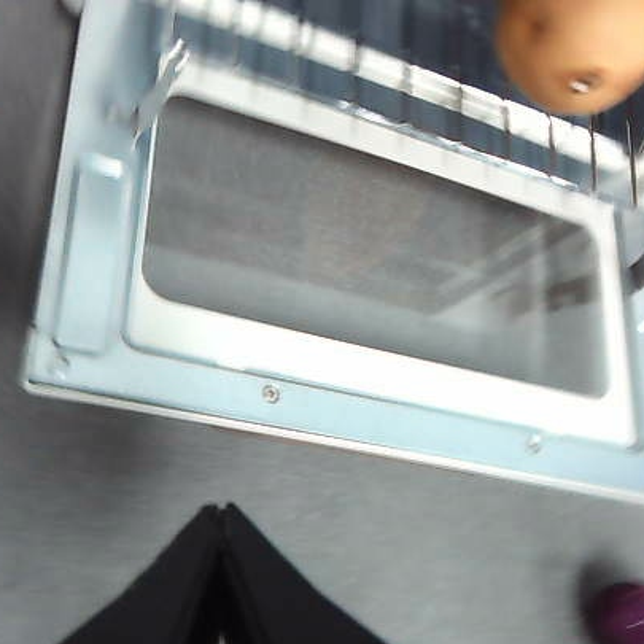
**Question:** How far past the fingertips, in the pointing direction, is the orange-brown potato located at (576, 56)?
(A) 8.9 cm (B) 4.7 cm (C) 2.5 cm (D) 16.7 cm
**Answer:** (D) 16.7 cm

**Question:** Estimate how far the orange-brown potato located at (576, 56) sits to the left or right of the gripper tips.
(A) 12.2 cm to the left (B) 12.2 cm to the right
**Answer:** (B) 12.2 cm to the right

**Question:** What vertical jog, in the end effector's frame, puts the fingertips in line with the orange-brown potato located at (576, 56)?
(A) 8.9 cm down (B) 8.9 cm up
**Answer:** (B) 8.9 cm up

